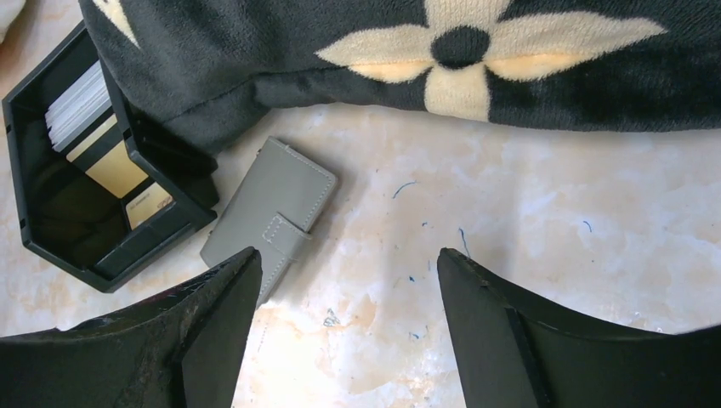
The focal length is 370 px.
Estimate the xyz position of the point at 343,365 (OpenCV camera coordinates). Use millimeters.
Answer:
(-11, 103, 237)

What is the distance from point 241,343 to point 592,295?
0.583 feet

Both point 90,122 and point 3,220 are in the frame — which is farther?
point 3,220

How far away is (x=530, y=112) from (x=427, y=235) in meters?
0.09

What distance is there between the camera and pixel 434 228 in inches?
9.09

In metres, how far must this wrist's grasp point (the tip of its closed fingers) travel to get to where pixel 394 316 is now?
0.10

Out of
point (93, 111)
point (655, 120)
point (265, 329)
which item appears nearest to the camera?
point (655, 120)

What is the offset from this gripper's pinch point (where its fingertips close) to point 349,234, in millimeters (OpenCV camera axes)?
(-4, -1, 103)

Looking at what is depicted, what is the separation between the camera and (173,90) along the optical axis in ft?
0.75

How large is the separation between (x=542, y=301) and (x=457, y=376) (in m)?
0.14

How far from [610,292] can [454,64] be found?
5.65 inches

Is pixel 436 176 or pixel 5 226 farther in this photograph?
pixel 5 226

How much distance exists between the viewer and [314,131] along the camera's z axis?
0.28 metres

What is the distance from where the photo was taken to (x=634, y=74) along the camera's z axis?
0.15 meters

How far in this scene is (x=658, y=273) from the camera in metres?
0.18

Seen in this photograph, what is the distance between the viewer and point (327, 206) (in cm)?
26.1

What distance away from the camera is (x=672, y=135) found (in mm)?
193

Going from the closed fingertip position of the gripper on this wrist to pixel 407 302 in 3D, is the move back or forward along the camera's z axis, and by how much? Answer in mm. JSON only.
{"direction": "forward", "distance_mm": 80}

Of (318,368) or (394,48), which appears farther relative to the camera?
(318,368)

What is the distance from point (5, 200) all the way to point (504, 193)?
1.739ft

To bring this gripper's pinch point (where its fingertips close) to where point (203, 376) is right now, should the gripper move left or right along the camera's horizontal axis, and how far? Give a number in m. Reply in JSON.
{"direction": "left", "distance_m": 0.036}

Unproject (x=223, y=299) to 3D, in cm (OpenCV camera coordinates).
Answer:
(-4.0, 2.7, 10.6)

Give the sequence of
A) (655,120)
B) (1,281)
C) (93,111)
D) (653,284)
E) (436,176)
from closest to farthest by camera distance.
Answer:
(655,120)
(653,284)
(436,176)
(93,111)
(1,281)

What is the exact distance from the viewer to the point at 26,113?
0.997 ft

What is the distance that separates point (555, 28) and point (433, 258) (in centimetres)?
13.6

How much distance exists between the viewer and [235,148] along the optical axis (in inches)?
11.87

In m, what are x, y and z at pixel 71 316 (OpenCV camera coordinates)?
(-0.271, 0.103, 0.340)
